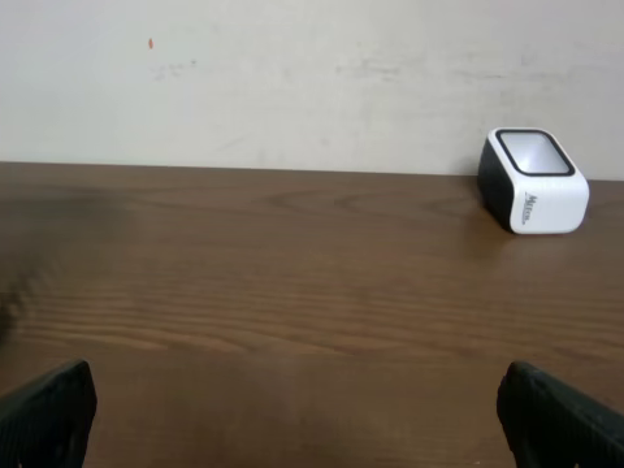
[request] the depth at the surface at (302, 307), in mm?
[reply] about 365 mm
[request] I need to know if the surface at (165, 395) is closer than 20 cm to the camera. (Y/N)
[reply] N
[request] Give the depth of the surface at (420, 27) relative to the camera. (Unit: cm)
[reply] about 51.8 cm
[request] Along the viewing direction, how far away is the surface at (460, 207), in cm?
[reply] about 53.6 cm
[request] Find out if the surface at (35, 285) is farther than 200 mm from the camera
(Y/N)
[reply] Y
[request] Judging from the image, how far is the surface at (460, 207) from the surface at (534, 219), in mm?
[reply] about 89 mm
